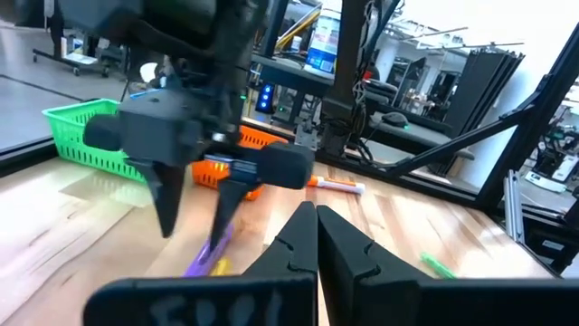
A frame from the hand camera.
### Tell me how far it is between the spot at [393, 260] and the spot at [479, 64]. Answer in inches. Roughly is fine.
about 169 inches

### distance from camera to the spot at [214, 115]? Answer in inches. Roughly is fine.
about 8 inches

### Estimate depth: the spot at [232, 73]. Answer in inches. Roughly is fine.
about 9 inches

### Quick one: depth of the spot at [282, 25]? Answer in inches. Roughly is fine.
about 37 inches

